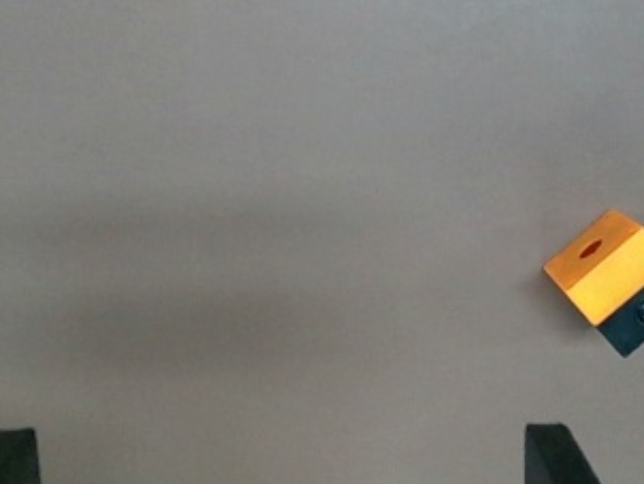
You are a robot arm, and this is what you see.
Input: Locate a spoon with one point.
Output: No spoon in view, so I can't say.
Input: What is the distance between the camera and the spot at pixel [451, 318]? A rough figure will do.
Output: 669 mm, roughly.
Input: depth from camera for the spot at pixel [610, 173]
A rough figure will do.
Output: It's roughly 637 mm from the lens.
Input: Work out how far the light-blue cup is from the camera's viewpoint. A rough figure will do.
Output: The camera can't see the light-blue cup from here.
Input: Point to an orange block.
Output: [621, 282]
